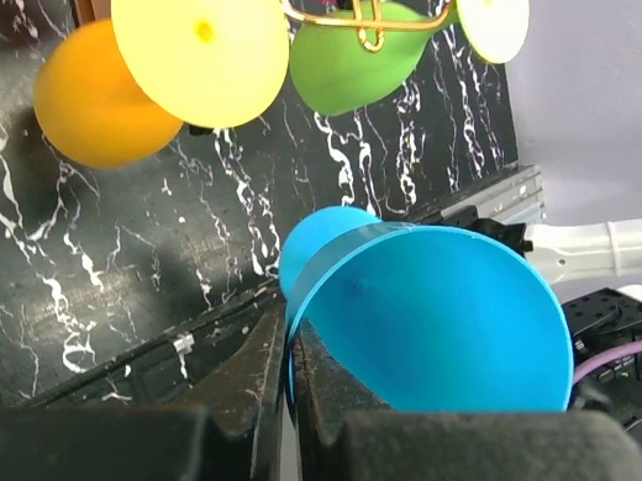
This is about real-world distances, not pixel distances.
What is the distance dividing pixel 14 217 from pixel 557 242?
0.544 m

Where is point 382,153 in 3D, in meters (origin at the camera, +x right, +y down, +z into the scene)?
(0.078, -0.111, 0.633)

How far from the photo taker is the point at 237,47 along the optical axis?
0.199 meters

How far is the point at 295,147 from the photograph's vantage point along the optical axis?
21.60 inches

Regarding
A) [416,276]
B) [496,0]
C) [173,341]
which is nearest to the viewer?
[416,276]

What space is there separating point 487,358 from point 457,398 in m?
0.018

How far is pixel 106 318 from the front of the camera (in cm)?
42.6

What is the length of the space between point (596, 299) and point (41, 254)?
46.2cm

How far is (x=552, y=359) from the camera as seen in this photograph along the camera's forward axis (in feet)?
0.487

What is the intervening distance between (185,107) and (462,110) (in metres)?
0.623

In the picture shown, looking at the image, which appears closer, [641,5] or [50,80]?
[50,80]

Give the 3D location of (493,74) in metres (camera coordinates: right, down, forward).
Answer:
(0.267, -0.258, 0.775)

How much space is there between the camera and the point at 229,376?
0.090 metres

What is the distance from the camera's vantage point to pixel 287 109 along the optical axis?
53.9 cm

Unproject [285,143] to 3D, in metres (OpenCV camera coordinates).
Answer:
(-0.039, -0.107, 0.540)

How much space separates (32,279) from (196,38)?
298 mm

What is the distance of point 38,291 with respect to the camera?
1.284 ft

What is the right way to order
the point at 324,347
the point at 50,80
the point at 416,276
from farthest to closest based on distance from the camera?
the point at 50,80
the point at 416,276
the point at 324,347

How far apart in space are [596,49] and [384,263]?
0.706m

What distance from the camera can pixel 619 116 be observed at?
731 millimetres

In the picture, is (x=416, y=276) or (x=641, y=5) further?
(x=641, y=5)

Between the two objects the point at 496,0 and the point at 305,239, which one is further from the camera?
the point at 496,0

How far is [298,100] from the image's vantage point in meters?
0.549
